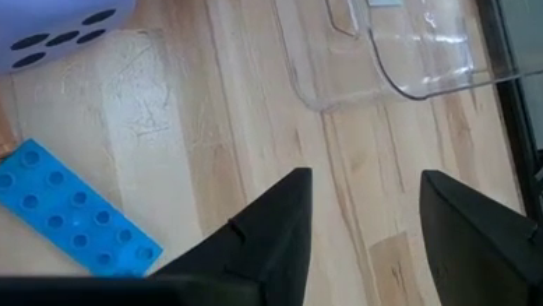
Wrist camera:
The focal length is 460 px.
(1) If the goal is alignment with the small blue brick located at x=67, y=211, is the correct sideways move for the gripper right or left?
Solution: left
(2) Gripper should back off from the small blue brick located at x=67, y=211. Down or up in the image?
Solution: up
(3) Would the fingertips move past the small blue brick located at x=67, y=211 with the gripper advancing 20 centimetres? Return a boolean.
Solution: True
